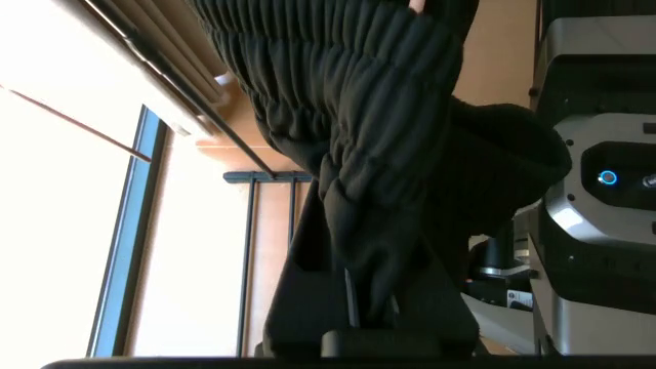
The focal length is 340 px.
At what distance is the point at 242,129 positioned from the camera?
1394 millimetres

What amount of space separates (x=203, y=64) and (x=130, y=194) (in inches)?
24.07

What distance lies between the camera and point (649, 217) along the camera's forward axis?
33.5 centimetres

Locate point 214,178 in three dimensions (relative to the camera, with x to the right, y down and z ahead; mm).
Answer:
(-444, -28, 1362)

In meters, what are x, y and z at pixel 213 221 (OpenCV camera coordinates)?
(-0.432, 0.143, 1.313)

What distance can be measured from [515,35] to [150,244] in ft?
5.45

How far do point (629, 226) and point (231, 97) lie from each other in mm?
1387

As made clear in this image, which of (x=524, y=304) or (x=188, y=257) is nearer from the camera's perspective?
(x=524, y=304)

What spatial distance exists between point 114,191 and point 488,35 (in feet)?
5.39

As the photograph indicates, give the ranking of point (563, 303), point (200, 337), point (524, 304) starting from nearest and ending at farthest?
point (563, 303) < point (524, 304) < point (200, 337)

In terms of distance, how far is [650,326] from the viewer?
308 millimetres

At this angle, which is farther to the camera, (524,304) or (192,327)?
(192,327)

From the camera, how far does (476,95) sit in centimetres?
125.2

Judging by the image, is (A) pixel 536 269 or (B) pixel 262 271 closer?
(A) pixel 536 269

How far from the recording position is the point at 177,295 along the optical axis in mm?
1258

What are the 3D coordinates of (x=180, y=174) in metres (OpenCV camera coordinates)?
(-0.599, -0.046, 1.399)

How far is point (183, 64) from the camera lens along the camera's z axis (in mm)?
1173

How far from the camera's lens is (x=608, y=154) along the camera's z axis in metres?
0.37

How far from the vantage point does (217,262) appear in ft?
4.15

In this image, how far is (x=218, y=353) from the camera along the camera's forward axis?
117.4 centimetres

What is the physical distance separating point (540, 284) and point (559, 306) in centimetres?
2.7

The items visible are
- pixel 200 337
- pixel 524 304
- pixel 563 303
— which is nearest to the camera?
pixel 563 303

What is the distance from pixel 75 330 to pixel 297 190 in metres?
0.99
